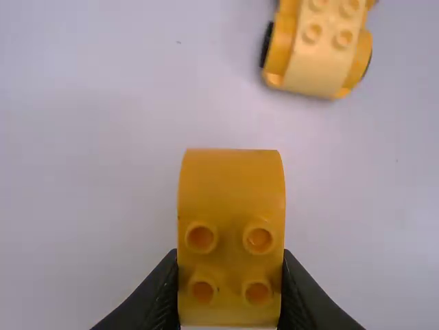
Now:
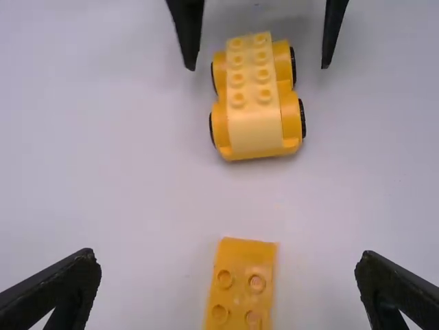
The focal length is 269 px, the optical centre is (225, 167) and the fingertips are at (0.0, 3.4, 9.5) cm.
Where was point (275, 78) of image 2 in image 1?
[362, 17]
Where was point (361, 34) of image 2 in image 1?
out of view
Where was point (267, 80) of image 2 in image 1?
[354, 15]
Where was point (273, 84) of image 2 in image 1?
[357, 26]
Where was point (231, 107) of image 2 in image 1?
[302, 38]
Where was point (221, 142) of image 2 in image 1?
[272, 68]
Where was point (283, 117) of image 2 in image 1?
[351, 69]
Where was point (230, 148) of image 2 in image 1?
[281, 80]
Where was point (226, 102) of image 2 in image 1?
[297, 27]
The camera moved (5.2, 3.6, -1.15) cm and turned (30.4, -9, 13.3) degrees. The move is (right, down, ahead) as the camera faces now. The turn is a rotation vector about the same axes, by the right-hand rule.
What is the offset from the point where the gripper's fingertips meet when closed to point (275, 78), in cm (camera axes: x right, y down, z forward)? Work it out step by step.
In image 1: (362, 17)
Lens distortion: small
With the camera's turn undone = (362, 17) rotated by (-30.4, 9, -13.3) degrees = (372, 138)
Shift in x = 372 - 275 = 97 px
Pixels from centre = 372 - 225 = 147 px
Depth = (focal length * move right - pixels from centre * move ahead) / shift = (269 * 5.2 - 147 * (-1.15)) / 97 = (1398.8 - (-169.05)) / 97 = 1567.85 / 97 = 16.2 cm
Right of the camera = (x - centre x) * depth / focal length = (275 - 225) * 16.2 / 269 = 3.0 cm
Down from the camera = (y - centre y) * depth / focal length = (78 - 167) * 16.2 / 269 = -5.4 cm
From the fingertips = (right, down, depth) - fingertips = (3.0, -5.4, 16.2) - (0.0, 3.4, 9.5) = (3.0, -8.8, 6.7) cm
Would the fingertips close on that exact spot? no
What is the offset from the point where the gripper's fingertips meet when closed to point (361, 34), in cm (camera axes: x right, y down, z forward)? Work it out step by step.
In image 1: out of view, so can't triangulate
Estimated depth: about 21.4 cm
Right of the camera: about 11.0 cm
Down from the camera: about -10.7 cm
From the fingertips = (right, down, depth) - fingertips = (11.0, -10.7, 21.4) - (0.0, 3.4, 9.5) = (11.0, -14.1, 11.9) cm
Would the fingertips close on that exact spot? no
